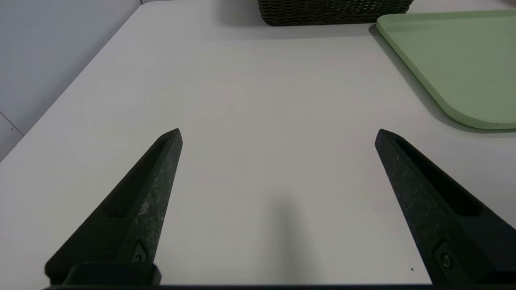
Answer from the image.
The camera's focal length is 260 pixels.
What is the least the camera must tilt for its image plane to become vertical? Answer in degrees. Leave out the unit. 47
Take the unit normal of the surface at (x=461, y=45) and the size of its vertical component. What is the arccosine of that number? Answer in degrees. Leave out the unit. 1
